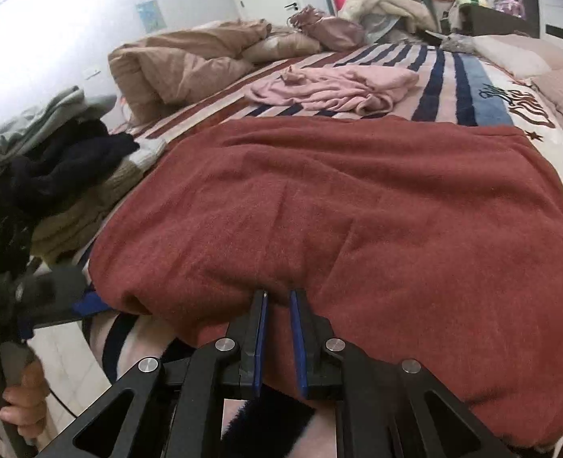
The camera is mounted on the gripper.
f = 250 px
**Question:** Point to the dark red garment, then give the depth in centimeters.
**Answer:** (361, 219), 14 cm

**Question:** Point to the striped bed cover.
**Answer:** (446, 78)

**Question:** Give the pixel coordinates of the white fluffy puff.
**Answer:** not in the image

